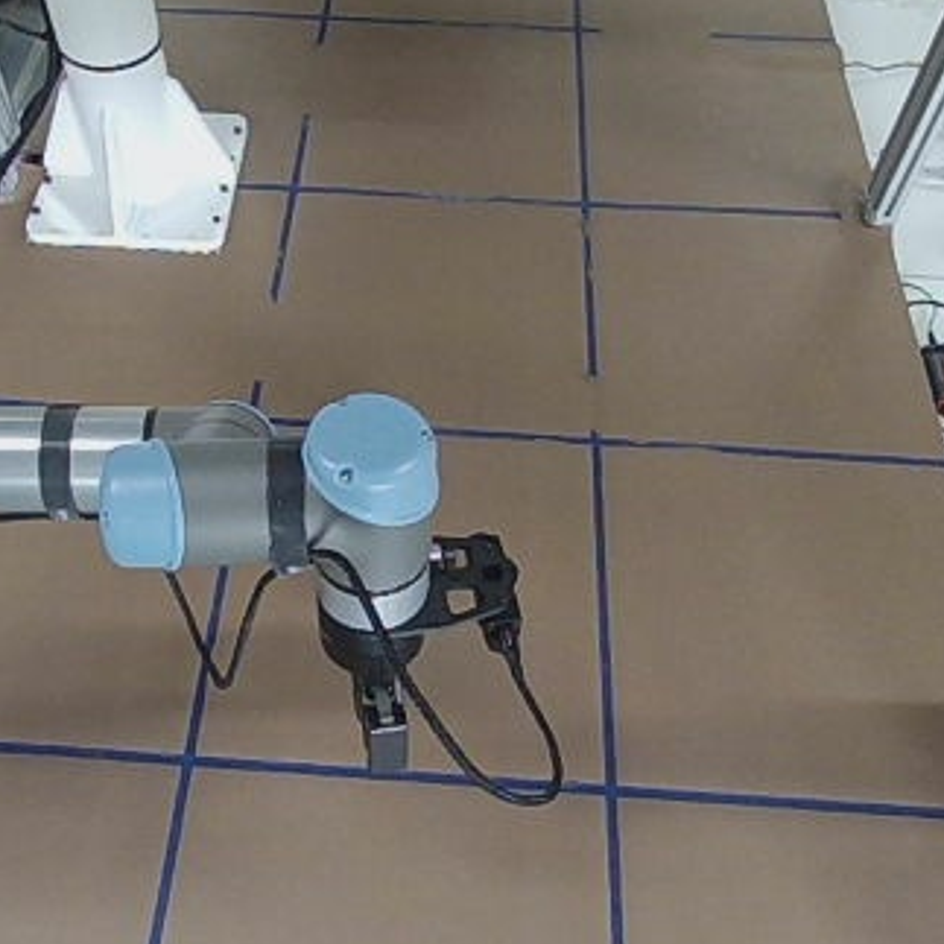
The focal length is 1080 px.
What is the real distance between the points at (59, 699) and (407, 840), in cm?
36.6
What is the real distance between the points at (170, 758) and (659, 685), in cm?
48.0
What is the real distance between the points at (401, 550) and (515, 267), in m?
0.83
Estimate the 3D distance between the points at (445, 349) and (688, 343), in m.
0.30
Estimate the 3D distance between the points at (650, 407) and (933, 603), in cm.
36.4
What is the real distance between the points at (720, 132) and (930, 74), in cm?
33.9
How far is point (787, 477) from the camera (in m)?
1.21
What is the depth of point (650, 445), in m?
1.24
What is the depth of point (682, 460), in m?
1.23
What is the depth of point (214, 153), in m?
1.45
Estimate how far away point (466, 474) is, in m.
1.21
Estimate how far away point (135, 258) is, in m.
1.40
